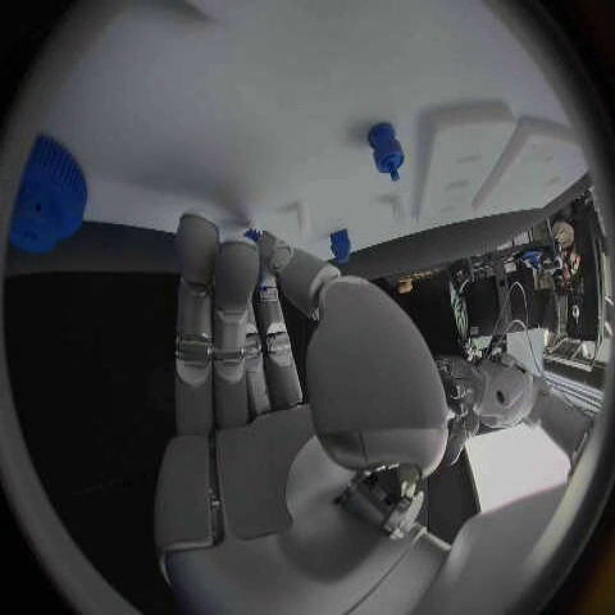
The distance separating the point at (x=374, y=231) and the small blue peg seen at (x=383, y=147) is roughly 12.5 centimetres.
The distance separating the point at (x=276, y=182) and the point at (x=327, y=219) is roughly 6.3 centimetres.
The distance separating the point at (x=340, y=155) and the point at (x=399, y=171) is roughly 4.1 centimetres.
